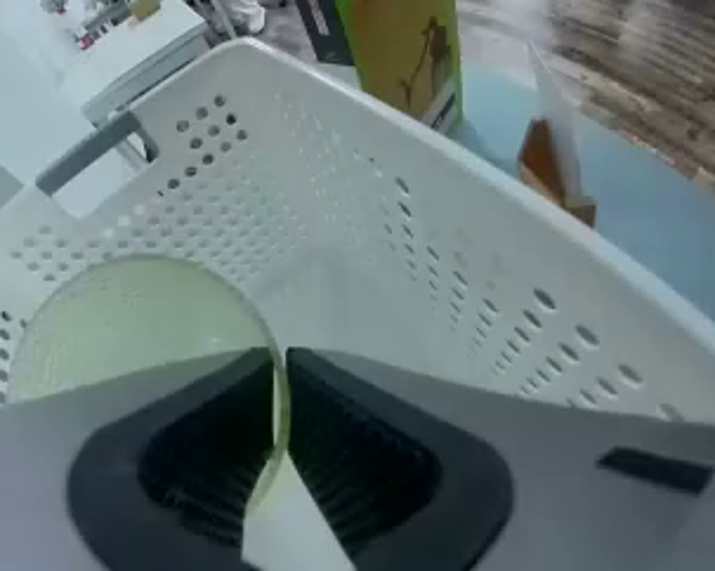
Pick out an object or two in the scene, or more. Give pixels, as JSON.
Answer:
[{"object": "white perforated basket", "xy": [470, 256]}, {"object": "pale green cup", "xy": [130, 331]}]

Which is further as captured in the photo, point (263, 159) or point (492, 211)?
point (263, 159)

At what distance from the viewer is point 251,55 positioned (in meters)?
0.163

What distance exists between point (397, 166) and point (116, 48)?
133.8 centimetres

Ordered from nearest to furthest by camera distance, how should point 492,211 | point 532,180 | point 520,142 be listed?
point 492,211
point 532,180
point 520,142

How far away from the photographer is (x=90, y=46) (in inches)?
37.82

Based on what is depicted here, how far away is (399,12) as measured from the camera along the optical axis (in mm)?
198

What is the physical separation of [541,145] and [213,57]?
0.285 meters

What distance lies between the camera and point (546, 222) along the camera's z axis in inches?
3.43

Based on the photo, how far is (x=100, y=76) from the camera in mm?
769

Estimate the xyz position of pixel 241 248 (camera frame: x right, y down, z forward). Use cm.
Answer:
(-9.5, -2.8, 28.5)

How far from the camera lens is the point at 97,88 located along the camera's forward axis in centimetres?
72.6

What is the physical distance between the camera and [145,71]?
2.465 feet

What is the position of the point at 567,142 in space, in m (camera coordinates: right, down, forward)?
(0.158, -0.094, 0.237)

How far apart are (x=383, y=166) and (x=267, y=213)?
0.159 m

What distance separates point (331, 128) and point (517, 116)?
1.014ft

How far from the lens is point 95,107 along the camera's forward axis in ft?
2.374

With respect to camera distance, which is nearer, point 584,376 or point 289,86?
point 584,376
